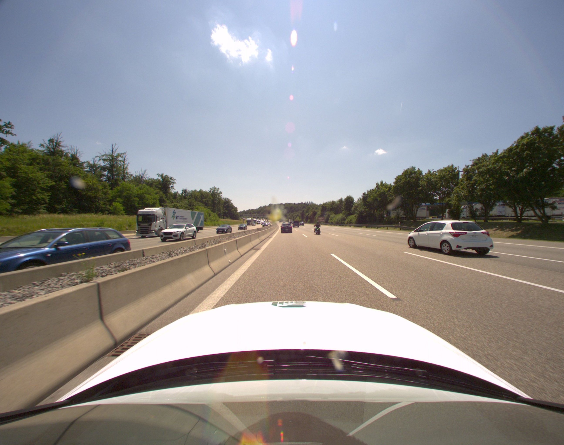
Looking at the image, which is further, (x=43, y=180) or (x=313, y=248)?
(x=43, y=180)

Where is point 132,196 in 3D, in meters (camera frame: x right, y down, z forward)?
(-39.74, -6.27, 54.65)

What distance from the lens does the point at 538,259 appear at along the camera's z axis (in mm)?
7463

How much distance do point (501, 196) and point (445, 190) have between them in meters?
11.1

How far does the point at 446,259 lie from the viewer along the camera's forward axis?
26.0 feet

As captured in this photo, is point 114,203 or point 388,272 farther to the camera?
point 114,203

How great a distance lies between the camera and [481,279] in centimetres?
525

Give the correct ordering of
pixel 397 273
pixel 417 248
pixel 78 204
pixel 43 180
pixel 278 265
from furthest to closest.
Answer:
pixel 78 204 > pixel 43 180 > pixel 417 248 > pixel 278 265 > pixel 397 273

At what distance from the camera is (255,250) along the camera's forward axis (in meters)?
11.8

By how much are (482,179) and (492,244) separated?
70.9ft

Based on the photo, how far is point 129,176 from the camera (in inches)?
3136

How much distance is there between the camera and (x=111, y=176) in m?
72.3

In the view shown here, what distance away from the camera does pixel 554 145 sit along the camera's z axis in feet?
59.6

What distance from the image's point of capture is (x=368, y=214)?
6131 cm

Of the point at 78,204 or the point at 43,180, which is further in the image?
the point at 78,204

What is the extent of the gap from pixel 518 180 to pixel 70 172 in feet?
232

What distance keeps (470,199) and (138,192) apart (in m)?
69.5

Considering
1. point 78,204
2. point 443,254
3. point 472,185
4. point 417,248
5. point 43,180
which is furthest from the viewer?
point 78,204

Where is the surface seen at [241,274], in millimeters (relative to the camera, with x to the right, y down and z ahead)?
(-1318, 1574, 6318)

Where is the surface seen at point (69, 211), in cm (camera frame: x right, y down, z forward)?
(-4189, -184, 4079)

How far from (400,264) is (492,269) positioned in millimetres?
2367

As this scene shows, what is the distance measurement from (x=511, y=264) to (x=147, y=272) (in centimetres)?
1018

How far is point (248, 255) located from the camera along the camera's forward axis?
994 centimetres
